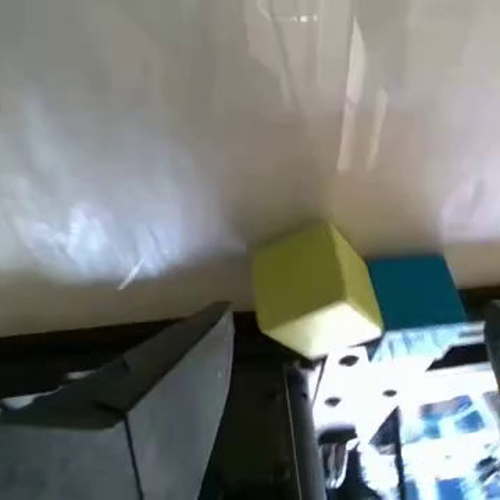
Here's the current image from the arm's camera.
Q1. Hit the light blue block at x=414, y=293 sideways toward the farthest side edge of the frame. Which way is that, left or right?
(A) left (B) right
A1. (A) left

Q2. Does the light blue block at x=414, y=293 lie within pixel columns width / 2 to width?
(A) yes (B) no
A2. (A) yes

